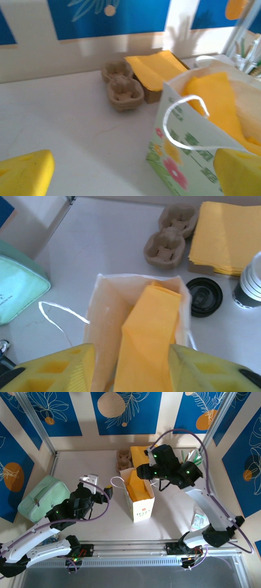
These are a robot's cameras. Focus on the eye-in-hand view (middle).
**Question:** How deep is the folded yellow sheet located at [149, 330] relative to the fingertips, in the gripper's pointing direction? (Unit: centimetres) Answer in JSON.
**Answer:** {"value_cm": 11.1}

**Question:** How deep is the thin white paper bag located at [107, 314] relative to the fingertips, in the gripper's pointing direction? (Unit: centimetres) Answer in JSON.
**Answer:** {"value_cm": 15.2}

**Question:** How deep is the glossy round black lid located at [204, 297] relative to the fingertips, in the gripper's pointing direction? (Unit: centimetres) Answer in JSON.
**Answer:** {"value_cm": 27.8}

**Question:** How deep is the moulded pulp tray located at [171, 234] relative to the fingertips, in the gripper's pointing direction? (Unit: centimetres) Answer in JSON.
**Answer:** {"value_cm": 41.1}

**Question:** Tell me the sideways distance I'd have to cover to line up with the folded yellow sheet located at [149, 330]. (Unit: centimetres) Answer in JSON. Positive means right.
**Answer:** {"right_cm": 2.5}

**Question:** From the wrist camera, does the glossy round black lid located at [204, 297] show up left or right of the gripper? Answer in JSON.
**Answer:** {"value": "right"}

**Question:** How far do I shift left or right to line up with the moulded pulp tray located at [171, 234]? (Unit: centimetres) Answer in JSON. Positive means right.
**Answer:** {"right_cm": 11.4}

**Question:** For the thin white paper bag located at [107, 314], what's the left/right correction for the gripper? (Unit: centimetres) Answer in JSON. Count right as positive.
**Answer:** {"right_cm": -4.0}

